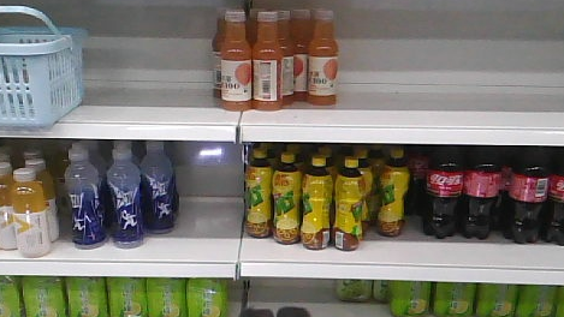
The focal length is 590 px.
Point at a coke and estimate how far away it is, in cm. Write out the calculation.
Location: (446, 162)
Edge pixels: (427, 191), (461, 193)
Span in pixels = sqrt((461 - 427)**2 + (193 - 191)**2) = 34 px
True span ~ 7.3 cm
Distance from the camera = focal length * true span / span in pixels = 590 * 7.3 / 34 = 126.7 cm
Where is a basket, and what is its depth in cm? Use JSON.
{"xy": [18, 72], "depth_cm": 104.4}
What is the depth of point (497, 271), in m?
1.241
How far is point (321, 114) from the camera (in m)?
1.220
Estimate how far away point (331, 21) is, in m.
1.262
